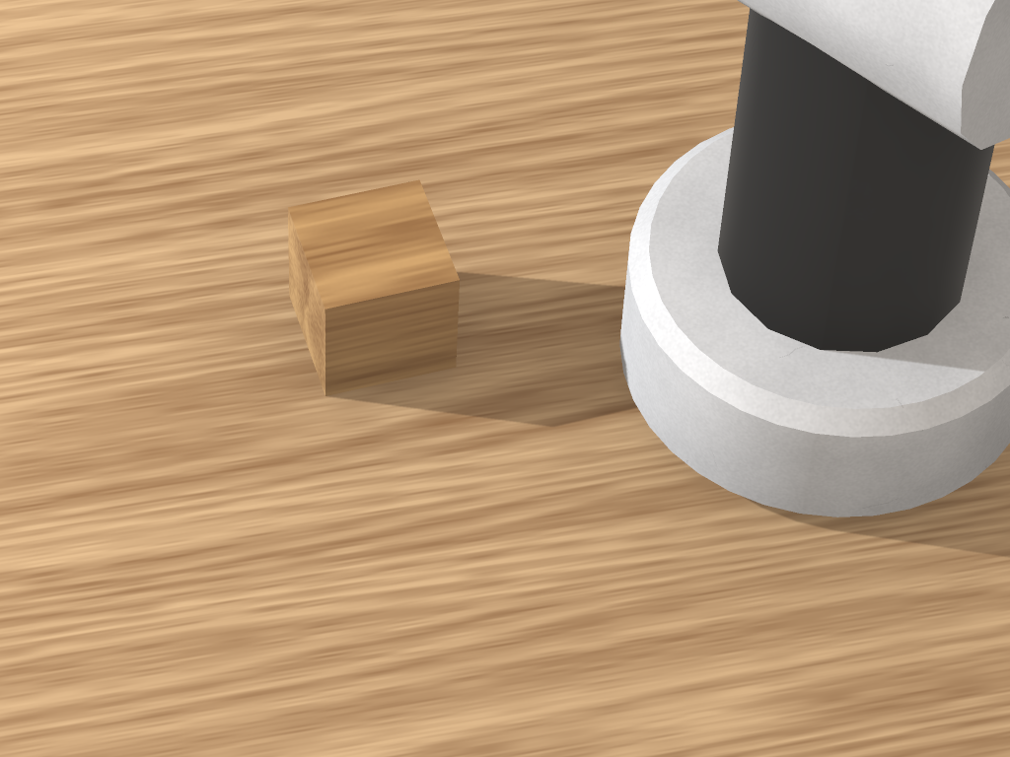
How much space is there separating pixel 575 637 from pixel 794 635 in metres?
0.044

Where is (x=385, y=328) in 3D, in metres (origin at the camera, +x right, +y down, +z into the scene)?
(-0.025, -0.010, 0.718)

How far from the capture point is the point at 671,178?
2.377 ft

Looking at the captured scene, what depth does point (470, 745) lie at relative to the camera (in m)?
0.676

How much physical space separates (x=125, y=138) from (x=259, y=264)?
48 millimetres

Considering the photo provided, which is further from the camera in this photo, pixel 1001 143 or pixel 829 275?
pixel 1001 143

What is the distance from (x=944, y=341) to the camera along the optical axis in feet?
2.295

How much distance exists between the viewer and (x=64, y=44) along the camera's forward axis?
79.0 centimetres

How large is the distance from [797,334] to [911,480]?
0.127ft

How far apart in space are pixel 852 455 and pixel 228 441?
13.1 cm

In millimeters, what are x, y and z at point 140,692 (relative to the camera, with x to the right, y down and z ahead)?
(-72, 62, 681)

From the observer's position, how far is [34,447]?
28.26 inches

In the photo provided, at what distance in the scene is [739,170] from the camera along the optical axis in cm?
68.3

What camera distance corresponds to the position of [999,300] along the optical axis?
707 millimetres

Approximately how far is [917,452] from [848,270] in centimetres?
4.4

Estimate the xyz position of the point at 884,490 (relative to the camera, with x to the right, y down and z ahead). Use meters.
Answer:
(0.077, 0.023, 0.704)

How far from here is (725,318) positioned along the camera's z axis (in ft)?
2.300

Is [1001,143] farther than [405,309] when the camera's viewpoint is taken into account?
Yes

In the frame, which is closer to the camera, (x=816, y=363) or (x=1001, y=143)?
(x=816, y=363)

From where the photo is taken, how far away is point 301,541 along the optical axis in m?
0.705

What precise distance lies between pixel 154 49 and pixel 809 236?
188 millimetres
